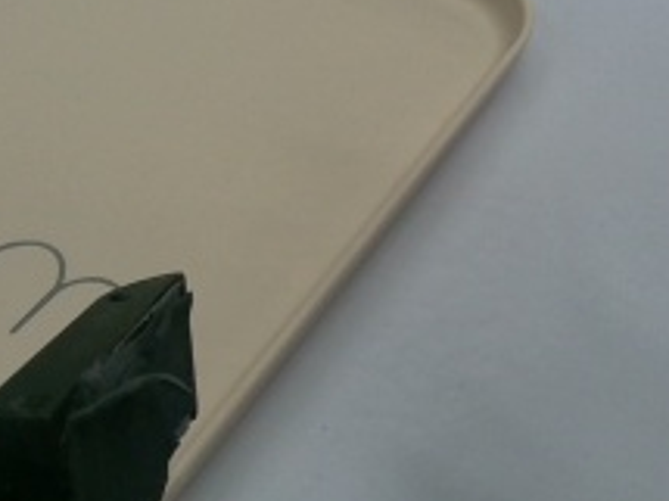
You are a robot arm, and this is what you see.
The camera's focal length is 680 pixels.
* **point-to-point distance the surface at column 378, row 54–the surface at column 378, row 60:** 3 mm.
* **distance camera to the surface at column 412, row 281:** 179 mm.
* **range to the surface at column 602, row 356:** 164 mm.
